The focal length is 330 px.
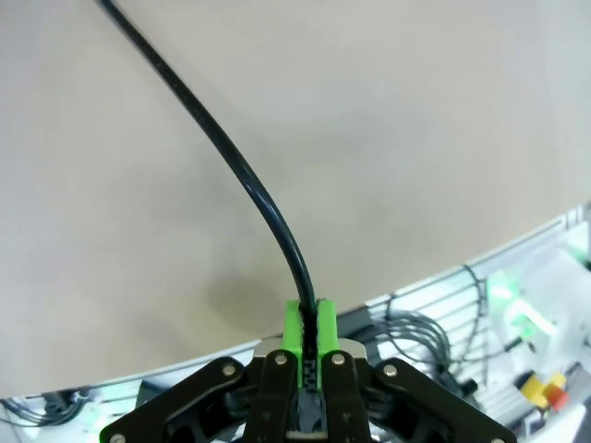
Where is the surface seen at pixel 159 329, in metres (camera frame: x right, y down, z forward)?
(-0.099, 0.072, 0.221)

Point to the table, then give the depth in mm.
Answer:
[435,139], 209 mm

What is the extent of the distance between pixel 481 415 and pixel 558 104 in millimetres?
275

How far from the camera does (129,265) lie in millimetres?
207

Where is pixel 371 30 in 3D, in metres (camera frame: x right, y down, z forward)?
(0.048, -0.127, 0.186)

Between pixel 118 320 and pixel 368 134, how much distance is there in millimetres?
218

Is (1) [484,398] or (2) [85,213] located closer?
(2) [85,213]

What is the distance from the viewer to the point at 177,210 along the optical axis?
0.663 feet

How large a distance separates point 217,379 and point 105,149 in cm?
16.6

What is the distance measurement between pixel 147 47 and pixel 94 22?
4.9 cm

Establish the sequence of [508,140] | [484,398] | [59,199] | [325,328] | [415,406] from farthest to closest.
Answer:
[484,398] → [508,140] → [59,199] → [325,328] → [415,406]

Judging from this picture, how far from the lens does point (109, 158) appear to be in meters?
0.19

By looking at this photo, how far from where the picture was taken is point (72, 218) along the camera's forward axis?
0.19m

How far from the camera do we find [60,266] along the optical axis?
0.20 m

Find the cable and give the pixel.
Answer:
(242, 171)

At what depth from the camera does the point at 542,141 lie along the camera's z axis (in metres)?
0.22

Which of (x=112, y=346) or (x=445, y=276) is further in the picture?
(x=445, y=276)

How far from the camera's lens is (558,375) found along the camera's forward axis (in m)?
0.43

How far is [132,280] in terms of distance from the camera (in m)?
0.21
